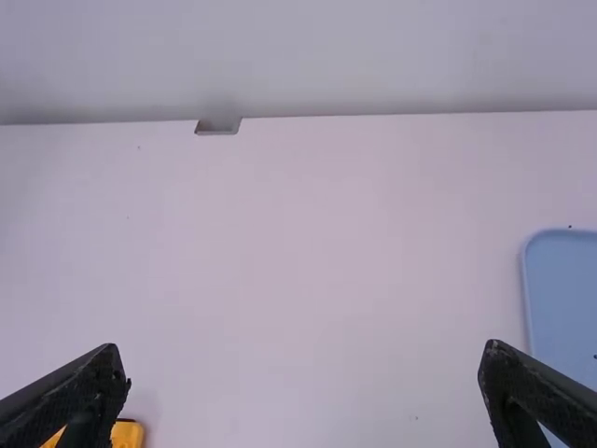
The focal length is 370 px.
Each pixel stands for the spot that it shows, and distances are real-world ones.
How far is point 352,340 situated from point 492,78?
349mm

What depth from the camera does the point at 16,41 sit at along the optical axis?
491 mm

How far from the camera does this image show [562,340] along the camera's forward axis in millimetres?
302

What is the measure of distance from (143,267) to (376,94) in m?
0.36

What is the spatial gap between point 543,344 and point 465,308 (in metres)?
0.07

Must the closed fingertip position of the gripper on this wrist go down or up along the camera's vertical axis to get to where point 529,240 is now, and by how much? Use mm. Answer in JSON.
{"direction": "up", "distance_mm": 23}

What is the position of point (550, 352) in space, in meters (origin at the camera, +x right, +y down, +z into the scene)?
(0.207, 0.102, 0.299)

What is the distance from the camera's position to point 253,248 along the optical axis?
401mm

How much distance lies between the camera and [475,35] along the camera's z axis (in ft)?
1.29

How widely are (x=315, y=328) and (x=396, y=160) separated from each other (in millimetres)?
220

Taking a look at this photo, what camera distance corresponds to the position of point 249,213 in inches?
16.77

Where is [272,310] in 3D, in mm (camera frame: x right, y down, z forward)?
(-26, 80, 360)

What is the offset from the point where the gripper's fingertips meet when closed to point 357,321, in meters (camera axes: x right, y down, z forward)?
(0.053, 0.052, 0.246)

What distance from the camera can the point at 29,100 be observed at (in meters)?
0.58

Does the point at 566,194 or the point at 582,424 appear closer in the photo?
the point at 582,424

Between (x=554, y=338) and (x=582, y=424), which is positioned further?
(x=554, y=338)

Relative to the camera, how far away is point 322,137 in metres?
0.47

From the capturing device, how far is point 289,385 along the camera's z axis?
1.054ft

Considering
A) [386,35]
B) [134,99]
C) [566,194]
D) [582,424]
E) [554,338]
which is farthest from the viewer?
[134,99]

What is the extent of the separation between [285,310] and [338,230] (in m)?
0.10

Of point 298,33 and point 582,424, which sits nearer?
point 582,424

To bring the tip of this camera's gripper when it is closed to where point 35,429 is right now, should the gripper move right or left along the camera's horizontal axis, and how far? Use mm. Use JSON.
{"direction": "left", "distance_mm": 48}

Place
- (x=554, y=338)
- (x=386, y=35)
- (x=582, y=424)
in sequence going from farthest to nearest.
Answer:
(x=386, y=35) > (x=554, y=338) > (x=582, y=424)

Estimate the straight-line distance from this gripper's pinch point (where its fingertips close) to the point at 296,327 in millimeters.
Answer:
259

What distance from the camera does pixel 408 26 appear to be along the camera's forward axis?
1.300ft

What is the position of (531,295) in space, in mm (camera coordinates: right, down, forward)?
(207, 60, 325)

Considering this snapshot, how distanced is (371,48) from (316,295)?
29.1 cm
